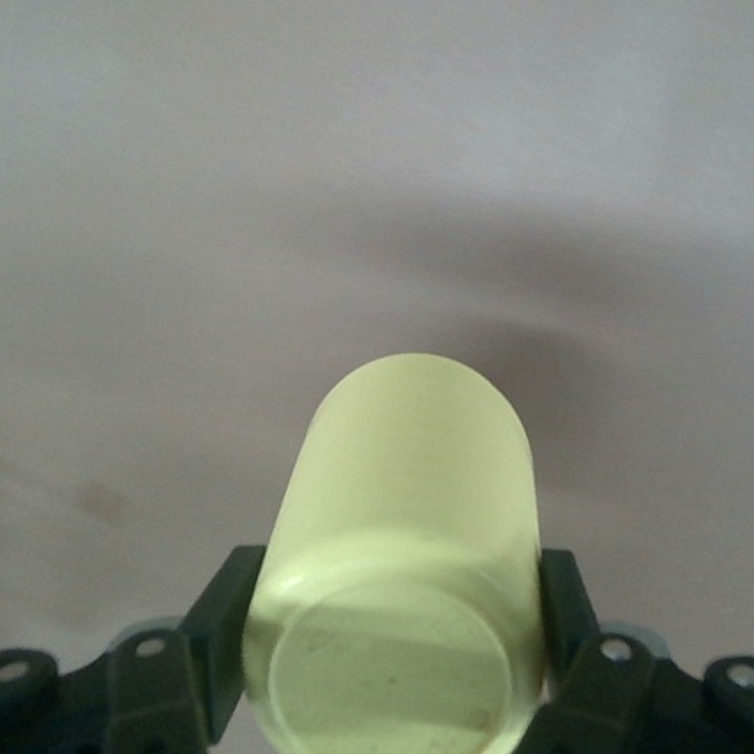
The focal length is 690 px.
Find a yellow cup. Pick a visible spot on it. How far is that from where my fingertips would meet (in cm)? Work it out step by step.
Where the fingertips would meet: at (408, 581), depth ≈ 16.4 cm
Yellow cup: at (396, 625), depth ≈ 12.0 cm
Ahead = object depth − fingertip depth = 12.0 − 16.4 = -4.4 cm
Right of the fingertips ≈ 0.1 cm
Down from the fingertips ≈ -0.8 cm
Total distance = √(ahead² + right² + down²) = √((-4.4)² + 0.1² + (-0.8)²) = 4.5 cm
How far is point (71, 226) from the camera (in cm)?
38.2
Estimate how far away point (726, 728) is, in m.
0.098
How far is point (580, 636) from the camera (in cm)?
11.9
